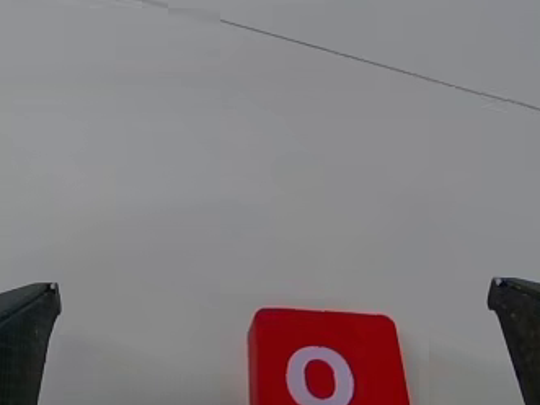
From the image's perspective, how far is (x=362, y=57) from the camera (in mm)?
241

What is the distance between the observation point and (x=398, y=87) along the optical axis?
235 millimetres

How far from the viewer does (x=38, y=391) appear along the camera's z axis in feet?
0.297

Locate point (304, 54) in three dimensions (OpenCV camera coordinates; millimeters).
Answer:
(12, -53, 236)

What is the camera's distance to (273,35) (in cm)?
24.1

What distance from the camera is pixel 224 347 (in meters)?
0.147

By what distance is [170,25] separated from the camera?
0.230m

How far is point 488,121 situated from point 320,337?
5.07 inches

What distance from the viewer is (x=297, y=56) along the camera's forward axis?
234 mm

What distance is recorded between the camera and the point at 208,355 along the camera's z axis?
145 mm

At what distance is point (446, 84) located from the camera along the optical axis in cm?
24.3

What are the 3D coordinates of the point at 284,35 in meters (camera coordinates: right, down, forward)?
(0.005, -0.061, 0.240)

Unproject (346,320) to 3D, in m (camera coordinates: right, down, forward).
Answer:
(0.017, 0.026, 0.141)
